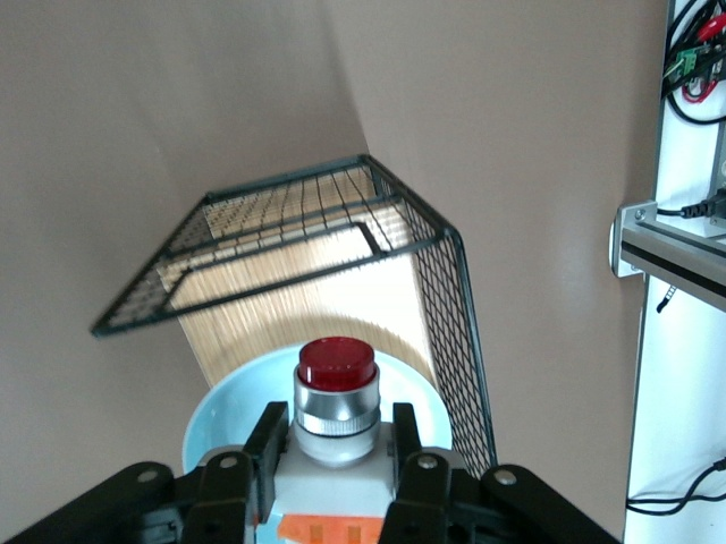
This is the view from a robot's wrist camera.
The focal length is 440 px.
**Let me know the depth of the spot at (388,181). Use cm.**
The range from the camera to the spot at (388,181) is 29.0cm.

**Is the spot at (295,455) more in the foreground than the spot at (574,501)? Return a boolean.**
true

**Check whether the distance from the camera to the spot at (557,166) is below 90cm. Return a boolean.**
true

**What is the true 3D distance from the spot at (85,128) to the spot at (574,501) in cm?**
Between the spot at (85,128) and the spot at (574,501), the distance is 74.1cm.

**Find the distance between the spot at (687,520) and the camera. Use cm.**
Measured from the camera, the spot at (687,520) is 67.9cm away.

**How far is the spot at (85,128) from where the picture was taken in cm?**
From where the picture was taken, the spot at (85,128) is about 36.5cm away.

